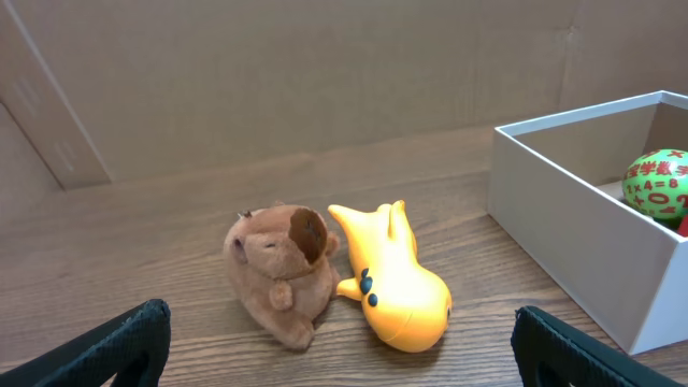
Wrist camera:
Query: Suppose the brown plush animal is slid to the right in the camera's view while the gripper stays still. Relative to the gripper, is the brown plush animal moving away from it or toward it?
Result: toward it
Query: After flipping this image so top swaps with bottom, is the green numbered ball on the right or left?
Result: right
Query: To stop the brown plush animal from being pushed sideways into the green numbered ball, which side of the brown plush animal should a stopper go on, right or left, as the camera sees it?
Result: right
